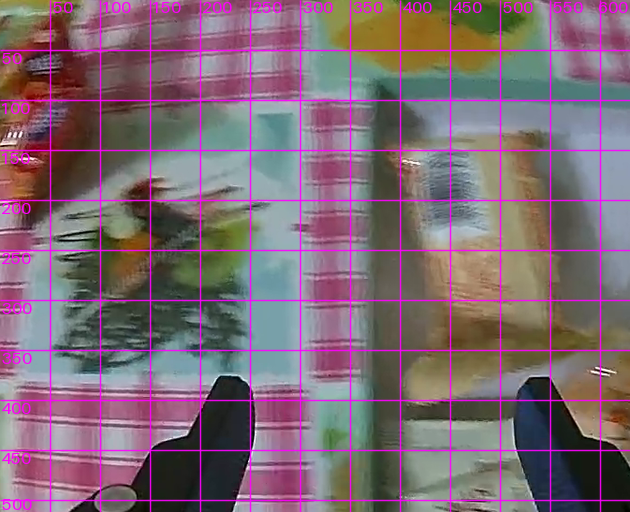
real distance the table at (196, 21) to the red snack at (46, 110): 10.2 cm
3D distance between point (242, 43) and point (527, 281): 18.0 cm
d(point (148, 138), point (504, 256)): 16.7 cm
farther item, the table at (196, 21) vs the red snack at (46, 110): The table
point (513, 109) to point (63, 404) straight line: 22.2 cm
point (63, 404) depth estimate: 21.1 cm
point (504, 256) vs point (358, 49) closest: Point (504, 256)
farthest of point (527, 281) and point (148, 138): Point (148, 138)
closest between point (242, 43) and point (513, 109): Point (513, 109)
